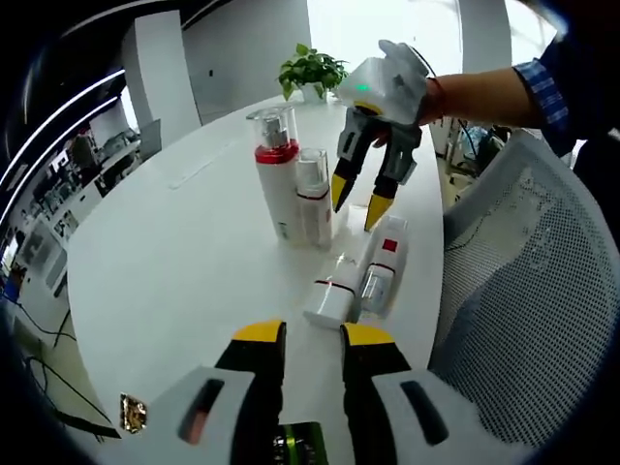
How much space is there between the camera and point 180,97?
1959mm

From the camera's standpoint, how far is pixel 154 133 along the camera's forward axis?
1359mm

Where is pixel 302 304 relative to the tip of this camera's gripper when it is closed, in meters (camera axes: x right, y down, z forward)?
(-0.009, 0.025, 0.083)

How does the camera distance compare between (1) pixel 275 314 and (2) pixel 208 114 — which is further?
(2) pixel 208 114

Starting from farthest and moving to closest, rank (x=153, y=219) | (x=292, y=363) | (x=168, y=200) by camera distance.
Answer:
(x=168, y=200) > (x=153, y=219) > (x=292, y=363)

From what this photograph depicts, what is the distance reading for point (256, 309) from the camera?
20.6 centimetres

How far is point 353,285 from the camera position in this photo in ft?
0.615

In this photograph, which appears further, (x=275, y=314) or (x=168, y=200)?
(x=168, y=200)

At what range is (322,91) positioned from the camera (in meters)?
0.890

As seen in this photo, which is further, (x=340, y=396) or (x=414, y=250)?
(x=414, y=250)

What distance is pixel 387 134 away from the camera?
22.1 centimetres

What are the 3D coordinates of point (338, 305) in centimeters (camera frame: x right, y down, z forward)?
(2.2, 6.4, 17.3)

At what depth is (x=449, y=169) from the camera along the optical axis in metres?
1.632

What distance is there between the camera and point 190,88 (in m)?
2.032

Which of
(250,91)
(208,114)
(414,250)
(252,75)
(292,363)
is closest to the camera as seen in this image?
(292,363)

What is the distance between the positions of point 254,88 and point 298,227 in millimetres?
3220

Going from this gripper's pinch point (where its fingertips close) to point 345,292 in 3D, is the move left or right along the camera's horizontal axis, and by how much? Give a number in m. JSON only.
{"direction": "right", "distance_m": 0.032}

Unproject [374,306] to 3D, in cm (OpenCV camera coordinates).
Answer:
(6.0, 7.2, 18.5)

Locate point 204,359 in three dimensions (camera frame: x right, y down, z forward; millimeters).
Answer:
(-114, 134, 163)

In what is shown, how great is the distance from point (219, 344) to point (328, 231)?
0.586 ft

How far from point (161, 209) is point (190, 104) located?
9.691 feet

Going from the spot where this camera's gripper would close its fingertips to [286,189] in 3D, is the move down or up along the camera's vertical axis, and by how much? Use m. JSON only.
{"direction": "up", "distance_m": 0.094}

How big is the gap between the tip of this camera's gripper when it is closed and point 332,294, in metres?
0.060

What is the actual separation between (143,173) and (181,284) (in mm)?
694

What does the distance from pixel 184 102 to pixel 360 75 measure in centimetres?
321.3

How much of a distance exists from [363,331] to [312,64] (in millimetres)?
1141

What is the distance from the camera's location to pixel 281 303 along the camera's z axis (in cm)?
21.0
